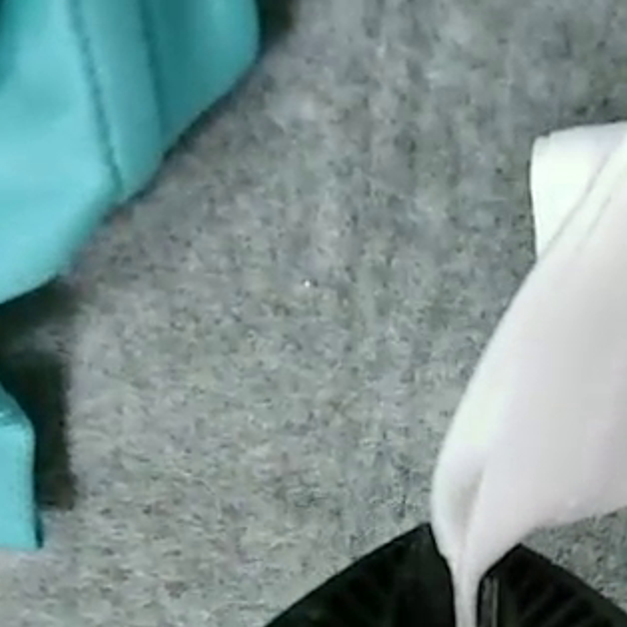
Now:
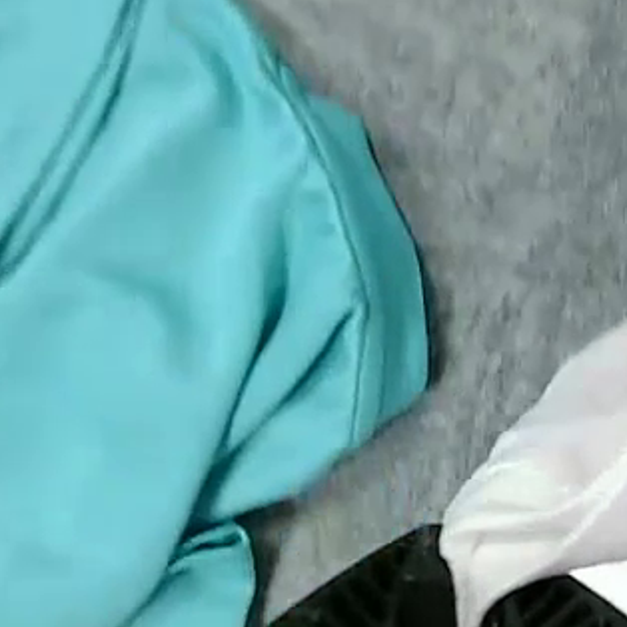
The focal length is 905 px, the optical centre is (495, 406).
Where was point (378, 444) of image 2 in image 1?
[191, 162]
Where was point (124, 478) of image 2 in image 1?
out of view
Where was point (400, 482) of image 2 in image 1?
[250, 231]
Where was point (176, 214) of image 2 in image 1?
out of view
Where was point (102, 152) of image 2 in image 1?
out of view
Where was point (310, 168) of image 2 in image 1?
out of view
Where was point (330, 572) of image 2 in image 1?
[161, 389]
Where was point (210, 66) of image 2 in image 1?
out of view
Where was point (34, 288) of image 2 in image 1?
out of view
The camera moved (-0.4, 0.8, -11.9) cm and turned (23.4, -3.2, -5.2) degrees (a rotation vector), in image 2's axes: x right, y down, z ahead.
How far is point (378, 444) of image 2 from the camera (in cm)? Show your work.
Same point in image 1: (191, 162)
Lens distortion: small
Without the rotation = (191, 162) rotated by (-23.4, 3.2, 5.2) degrees = (260, 516)
Disparity in x = 260 − 378 = -118 px
Pixels from centre = 260 − 495 = -235 px
Depth = (focal length × move right − pixels from centre × move ahead) / disparity = (905 × (-0.4) − (-235) × (-11.9)) / (-118) = (-362 − 2796.5) / (-118) = -3158.5 / (-118) = 26.8 cm
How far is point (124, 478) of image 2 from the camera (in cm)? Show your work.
Same point in image 1: out of view, so can't triangulate
Depth by eye ≈ 24.3 cm
